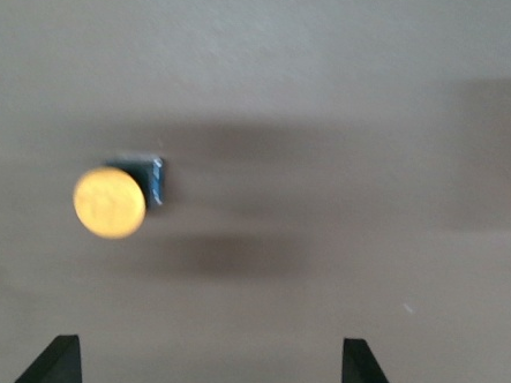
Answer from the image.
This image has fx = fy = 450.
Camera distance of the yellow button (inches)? 9.7 inches
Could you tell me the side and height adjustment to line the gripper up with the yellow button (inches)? 2.5 inches to the left, 1.8 inches up
